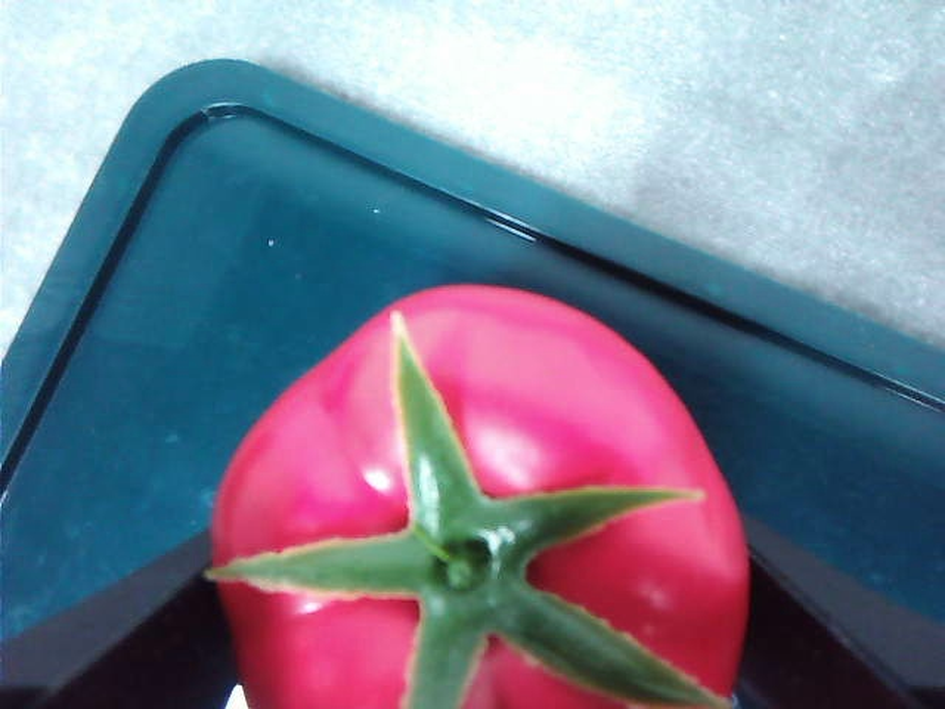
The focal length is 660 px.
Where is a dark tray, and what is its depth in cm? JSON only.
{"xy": [257, 213], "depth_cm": 14.6}
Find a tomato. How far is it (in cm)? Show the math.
Location: (558, 409)
Edges: (219, 497), (730, 497)
Span in pixels = 730 - 219 = 511 px
True span ≈ 6.3 cm
Distance = focal length * true span / span in pixels = 660 * 6.3 / 511 = 8.1 cm
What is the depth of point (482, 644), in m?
0.068
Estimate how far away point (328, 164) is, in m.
0.146
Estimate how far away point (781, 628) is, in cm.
8.5
